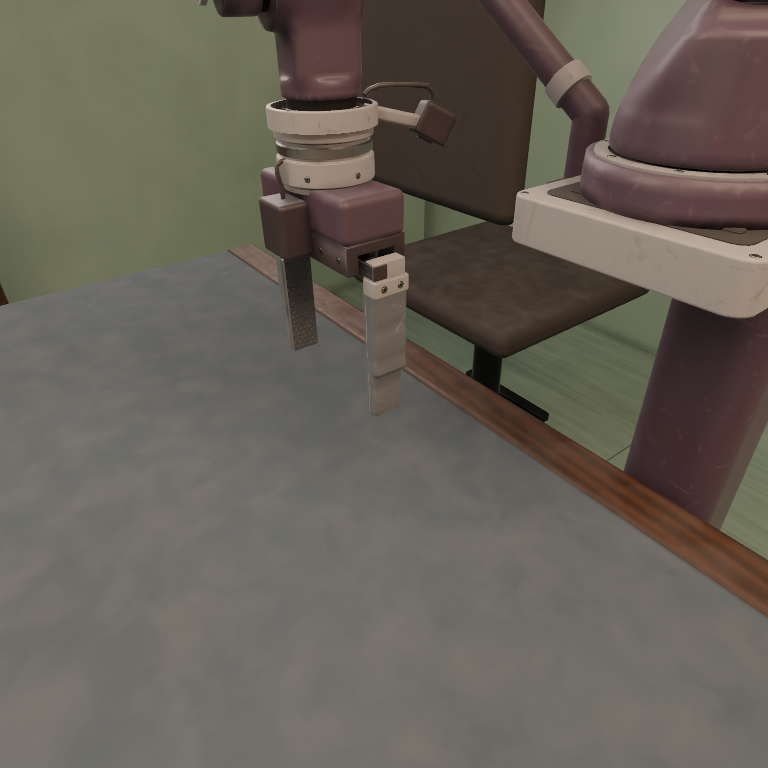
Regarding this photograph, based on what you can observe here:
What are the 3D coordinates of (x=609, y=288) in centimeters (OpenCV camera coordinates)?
(50.6, -21.4, 128.7)

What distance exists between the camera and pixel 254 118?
6.774ft

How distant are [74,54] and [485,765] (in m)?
2.035

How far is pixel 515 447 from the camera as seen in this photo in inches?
21.94

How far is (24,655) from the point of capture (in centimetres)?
38.7

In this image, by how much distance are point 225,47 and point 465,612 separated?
2.057 metres

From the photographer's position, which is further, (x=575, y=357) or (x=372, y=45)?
(x=575, y=357)

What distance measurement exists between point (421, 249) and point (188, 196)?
1.010 metres

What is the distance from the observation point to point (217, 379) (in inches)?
26.33

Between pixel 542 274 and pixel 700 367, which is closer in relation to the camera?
pixel 700 367

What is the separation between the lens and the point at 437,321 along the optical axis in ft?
4.122

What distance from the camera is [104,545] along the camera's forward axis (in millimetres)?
465

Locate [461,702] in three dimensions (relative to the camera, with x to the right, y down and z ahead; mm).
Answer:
(48, 197, 355)

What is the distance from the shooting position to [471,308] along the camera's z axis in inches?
47.78

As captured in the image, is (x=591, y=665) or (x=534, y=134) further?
(x=534, y=134)

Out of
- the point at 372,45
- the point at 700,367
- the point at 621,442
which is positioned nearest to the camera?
the point at 700,367

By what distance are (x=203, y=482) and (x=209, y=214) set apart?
181.3 centimetres

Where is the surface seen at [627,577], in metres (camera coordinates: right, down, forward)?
(0.182, 0.145, 0.429)

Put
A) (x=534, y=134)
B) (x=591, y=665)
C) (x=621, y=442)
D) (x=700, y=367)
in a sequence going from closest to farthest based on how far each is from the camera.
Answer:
1. (x=591, y=665)
2. (x=700, y=367)
3. (x=621, y=442)
4. (x=534, y=134)

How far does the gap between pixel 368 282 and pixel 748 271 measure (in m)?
0.202

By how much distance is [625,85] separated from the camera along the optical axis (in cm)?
183.6

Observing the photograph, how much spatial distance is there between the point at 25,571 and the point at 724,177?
1.750 ft

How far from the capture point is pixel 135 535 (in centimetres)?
47.3
